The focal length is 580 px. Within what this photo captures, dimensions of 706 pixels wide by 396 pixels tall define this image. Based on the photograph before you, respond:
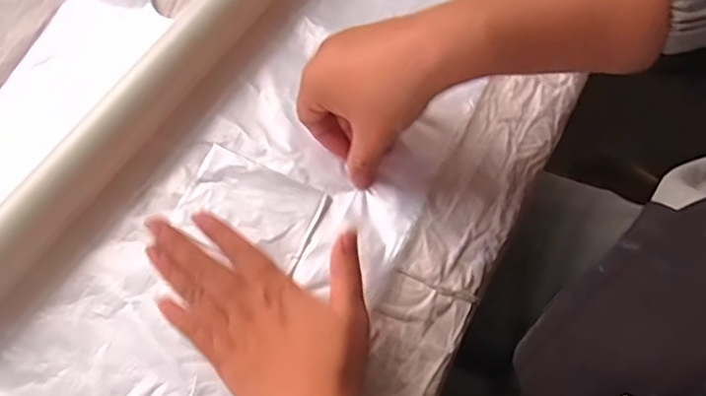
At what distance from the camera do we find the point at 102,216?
1.260 ft

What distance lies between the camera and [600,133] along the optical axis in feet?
1.798

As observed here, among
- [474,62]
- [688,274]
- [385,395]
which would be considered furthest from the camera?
[385,395]

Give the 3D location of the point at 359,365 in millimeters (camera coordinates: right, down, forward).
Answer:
(3, 89, 309)

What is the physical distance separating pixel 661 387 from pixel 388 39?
20.9 cm

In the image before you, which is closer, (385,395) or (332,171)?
(385,395)

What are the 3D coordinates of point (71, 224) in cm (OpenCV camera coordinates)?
(-18.3, 1.7, 38.0)

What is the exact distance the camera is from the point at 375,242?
1.216 ft

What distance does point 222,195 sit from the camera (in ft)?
1.255

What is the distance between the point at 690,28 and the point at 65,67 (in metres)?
0.397

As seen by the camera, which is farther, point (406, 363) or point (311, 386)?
point (406, 363)

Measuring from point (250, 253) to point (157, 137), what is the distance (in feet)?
0.381

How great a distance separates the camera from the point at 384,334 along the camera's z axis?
356 mm

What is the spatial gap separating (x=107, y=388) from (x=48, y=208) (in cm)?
12.2

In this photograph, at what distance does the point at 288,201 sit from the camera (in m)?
0.379

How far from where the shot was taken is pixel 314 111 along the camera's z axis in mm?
358

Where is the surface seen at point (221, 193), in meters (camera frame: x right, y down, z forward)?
(-0.086, -0.003, 0.382)

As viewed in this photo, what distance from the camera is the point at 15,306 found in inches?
14.30

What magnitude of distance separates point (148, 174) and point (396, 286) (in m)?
0.183

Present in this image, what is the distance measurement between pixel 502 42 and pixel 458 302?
16.2 centimetres

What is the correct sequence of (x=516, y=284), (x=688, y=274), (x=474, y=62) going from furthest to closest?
(x=516, y=284) → (x=474, y=62) → (x=688, y=274)

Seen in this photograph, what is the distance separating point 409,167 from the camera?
38.8 cm
